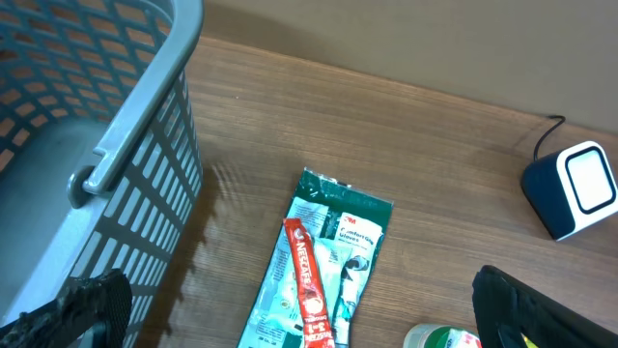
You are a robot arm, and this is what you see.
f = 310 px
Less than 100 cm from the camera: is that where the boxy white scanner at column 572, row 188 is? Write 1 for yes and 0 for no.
1

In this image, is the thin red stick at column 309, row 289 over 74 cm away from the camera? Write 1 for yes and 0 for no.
0

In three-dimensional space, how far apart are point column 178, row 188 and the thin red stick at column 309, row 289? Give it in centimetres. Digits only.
18.3

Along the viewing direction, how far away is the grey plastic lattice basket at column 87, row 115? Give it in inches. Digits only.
17.6

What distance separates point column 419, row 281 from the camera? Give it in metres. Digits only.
0.424

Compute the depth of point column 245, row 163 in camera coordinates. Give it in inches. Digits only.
18.2

